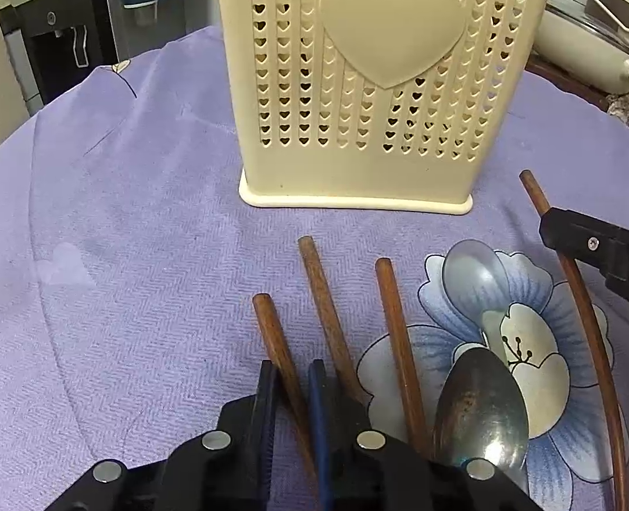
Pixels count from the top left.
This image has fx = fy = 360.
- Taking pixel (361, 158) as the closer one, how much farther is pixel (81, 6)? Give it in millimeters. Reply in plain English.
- Close to 290 mm.
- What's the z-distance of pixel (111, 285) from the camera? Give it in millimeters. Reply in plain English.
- Estimated at 150 mm.
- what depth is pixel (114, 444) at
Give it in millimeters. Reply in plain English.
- Its depth is about 103 mm.
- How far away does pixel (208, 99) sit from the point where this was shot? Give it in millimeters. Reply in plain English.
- 271 mm, roughly.
